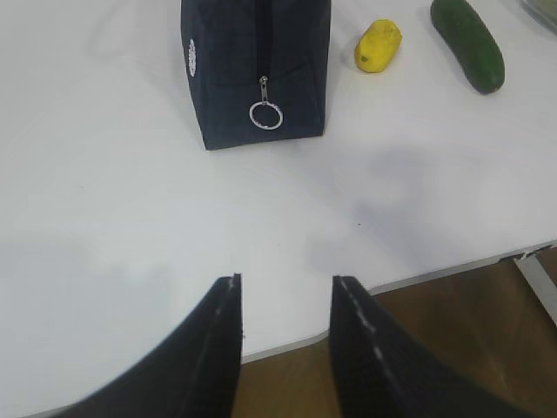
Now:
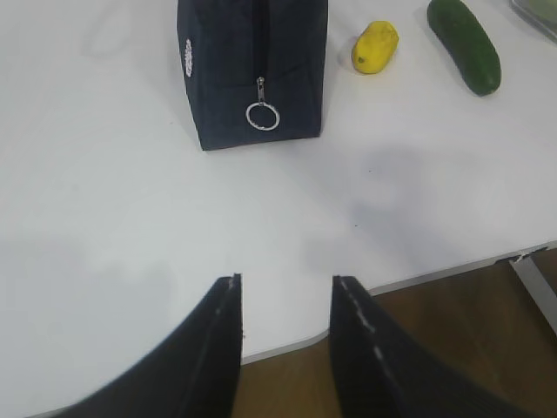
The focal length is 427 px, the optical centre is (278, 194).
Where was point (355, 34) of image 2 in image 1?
[358, 33]
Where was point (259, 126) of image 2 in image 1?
[263, 125]
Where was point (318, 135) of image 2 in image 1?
[321, 134]
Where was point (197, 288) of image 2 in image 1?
[201, 287]
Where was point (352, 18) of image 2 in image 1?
[355, 17]
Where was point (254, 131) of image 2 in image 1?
[258, 131]
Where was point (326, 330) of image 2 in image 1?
[327, 330]
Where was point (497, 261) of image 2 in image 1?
[500, 259]
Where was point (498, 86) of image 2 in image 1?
[501, 85]
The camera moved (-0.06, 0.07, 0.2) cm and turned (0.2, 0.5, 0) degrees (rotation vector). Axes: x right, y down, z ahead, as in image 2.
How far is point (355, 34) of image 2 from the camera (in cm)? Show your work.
Same point in image 1: (358, 33)
Lens distortion: small
Corrected for the turn = (358, 33) rotated by (-0.2, -0.5, 0) degrees = (354, 35)
Shift in x = 354 - 355 = -1 px, too small to triangulate
Depth by eye: about 53.7 cm
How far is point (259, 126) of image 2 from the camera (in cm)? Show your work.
Same point in image 1: (263, 125)
Lens distortion: small
Corrected for the turn = (263, 125) rotated by (-0.2, -0.5, 0) degrees = (259, 127)
Shift in y = 127 - 126 = 1 px, too small to triangulate
Depth by eye: about 39.0 cm
